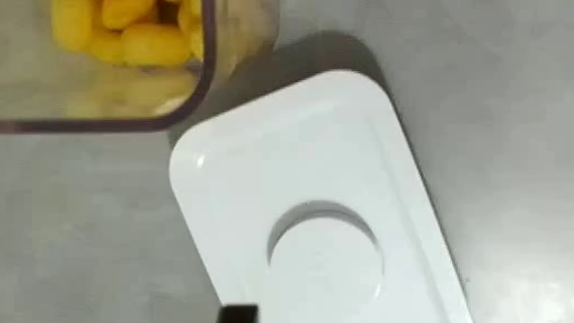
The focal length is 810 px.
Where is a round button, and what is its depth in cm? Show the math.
Location: (324, 266)
Edges: (269, 271), (381, 271)
Apparent size = 381 - 269 = 112 px
Real size ≈ 5.3 cm
Depth = focal length × real size / apparent size = 810 × 5.3 / 112 = 38.3 cm
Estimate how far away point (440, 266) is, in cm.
39.1
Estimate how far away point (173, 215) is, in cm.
40.5
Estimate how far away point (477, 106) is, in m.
0.38
